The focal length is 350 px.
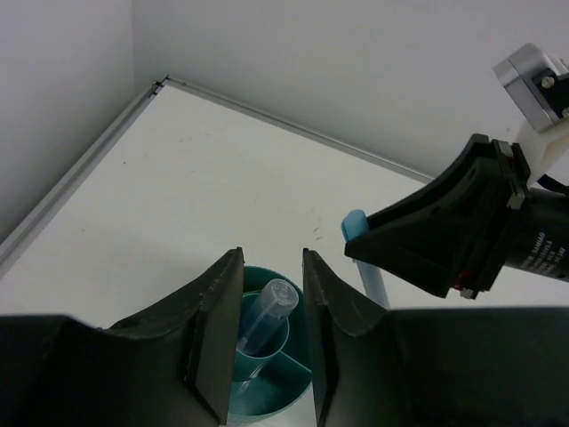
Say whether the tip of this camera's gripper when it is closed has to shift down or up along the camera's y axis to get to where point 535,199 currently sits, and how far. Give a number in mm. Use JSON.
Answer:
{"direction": "up", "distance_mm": 27}

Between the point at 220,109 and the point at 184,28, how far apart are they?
159mm

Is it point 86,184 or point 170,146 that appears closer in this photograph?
point 86,184

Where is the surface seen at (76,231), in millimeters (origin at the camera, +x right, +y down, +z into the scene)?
(-271, 23, 443)

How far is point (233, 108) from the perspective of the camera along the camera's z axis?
692 millimetres

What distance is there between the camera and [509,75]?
17.8 centimetres

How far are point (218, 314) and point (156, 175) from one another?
470 millimetres

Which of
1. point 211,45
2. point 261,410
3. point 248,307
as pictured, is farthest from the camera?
point 211,45

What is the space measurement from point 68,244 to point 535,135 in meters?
0.483

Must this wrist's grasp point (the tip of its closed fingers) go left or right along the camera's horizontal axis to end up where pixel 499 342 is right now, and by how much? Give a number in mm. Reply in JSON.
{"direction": "right", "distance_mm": 27}

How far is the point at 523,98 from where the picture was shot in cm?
18.0

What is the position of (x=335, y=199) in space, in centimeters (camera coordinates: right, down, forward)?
(8.3, -2.5, 60.7)

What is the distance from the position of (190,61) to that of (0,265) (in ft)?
1.573

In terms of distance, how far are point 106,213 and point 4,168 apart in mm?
150

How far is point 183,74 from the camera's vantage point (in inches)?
27.80

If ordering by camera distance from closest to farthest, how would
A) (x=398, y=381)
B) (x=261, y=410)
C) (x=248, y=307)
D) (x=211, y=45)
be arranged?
1. (x=398, y=381)
2. (x=248, y=307)
3. (x=261, y=410)
4. (x=211, y=45)

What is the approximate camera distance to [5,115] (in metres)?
0.440

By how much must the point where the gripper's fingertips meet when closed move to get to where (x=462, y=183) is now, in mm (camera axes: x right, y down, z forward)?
(115, -37, 64)

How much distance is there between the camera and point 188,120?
2.028ft

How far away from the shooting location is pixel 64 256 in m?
0.421

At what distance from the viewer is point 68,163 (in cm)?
59.6

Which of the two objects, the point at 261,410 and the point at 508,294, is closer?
the point at 261,410

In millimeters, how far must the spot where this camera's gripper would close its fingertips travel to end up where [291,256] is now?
367

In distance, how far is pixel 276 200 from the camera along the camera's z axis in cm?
56.8

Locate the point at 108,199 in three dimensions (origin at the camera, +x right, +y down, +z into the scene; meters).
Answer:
(-0.250, -0.020, 0.481)

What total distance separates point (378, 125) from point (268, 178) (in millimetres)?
275

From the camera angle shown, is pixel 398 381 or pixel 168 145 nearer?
pixel 398 381
